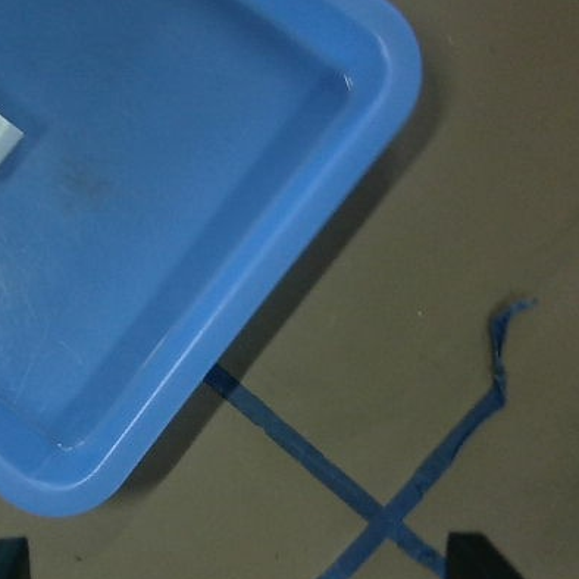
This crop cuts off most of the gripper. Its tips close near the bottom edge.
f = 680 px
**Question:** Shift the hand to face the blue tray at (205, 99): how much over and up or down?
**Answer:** 0 cm left and 14 cm up

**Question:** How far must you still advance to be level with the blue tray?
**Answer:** 17 cm

